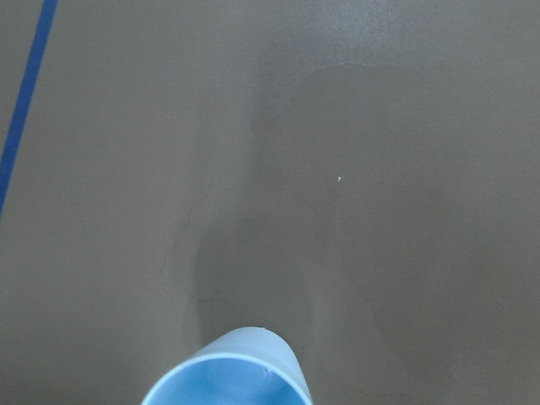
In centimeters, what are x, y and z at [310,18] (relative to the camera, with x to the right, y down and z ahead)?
(2.6, -11.6, 24.7)

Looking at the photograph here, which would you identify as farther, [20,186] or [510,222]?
[20,186]

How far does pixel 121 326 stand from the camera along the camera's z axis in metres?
0.246

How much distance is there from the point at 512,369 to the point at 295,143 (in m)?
0.187

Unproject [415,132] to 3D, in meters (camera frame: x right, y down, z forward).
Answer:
(0.089, -0.043, 0.240)

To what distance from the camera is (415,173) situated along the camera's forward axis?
238 millimetres

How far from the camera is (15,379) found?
250 millimetres

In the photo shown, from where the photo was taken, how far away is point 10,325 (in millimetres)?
252

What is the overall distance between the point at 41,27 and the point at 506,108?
30.4 centimetres

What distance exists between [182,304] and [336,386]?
0.106m

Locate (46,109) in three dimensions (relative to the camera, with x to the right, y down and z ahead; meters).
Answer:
(-0.148, -0.061, 0.257)

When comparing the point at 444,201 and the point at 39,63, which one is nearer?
the point at 444,201

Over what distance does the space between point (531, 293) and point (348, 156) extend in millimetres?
135

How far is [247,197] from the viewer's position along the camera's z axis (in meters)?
0.245

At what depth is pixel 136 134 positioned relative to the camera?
0.252 m

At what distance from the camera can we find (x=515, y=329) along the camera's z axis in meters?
0.230

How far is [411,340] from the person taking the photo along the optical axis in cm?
23.4

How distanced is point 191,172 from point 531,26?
0.229 m

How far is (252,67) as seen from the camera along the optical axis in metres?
0.248

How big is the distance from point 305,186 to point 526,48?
0.159 meters
